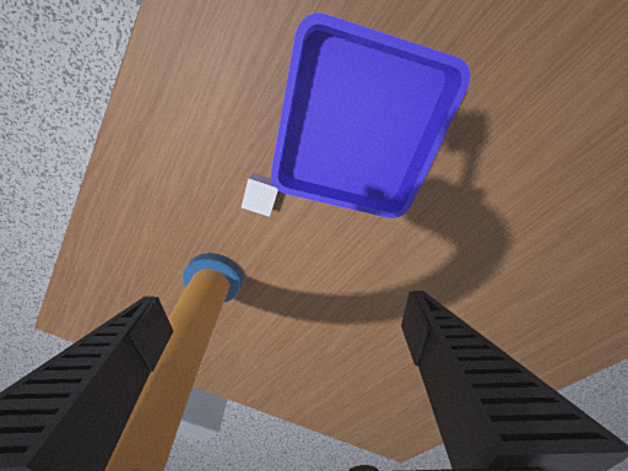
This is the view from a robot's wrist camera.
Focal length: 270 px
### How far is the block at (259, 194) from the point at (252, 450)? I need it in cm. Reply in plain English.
The Euclidean distance from the block at (259, 194) to the point at (252, 450) measures 252.9 centimetres.

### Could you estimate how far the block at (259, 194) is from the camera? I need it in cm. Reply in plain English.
As far as I can tell, the block at (259, 194) is 33.8 centimetres from the camera.

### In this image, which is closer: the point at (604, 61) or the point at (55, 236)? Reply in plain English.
Looking at the point at (604, 61) and the point at (55, 236), the camera sits closer to the point at (604, 61).

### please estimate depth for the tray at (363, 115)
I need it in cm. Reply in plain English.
The tray at (363, 115) appears at a camera distance of 31.2 centimetres.

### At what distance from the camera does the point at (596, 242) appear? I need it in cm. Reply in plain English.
As far as I can tell, the point at (596, 242) is 40.4 centimetres from the camera.

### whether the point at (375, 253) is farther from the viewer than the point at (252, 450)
No

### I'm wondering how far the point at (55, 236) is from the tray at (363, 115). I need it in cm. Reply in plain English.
The tray at (363, 115) and the point at (55, 236) are 138.2 centimetres apart.

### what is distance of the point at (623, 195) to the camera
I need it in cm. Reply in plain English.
The estimated depth of the point at (623, 195) from the camera is 36.6 centimetres.

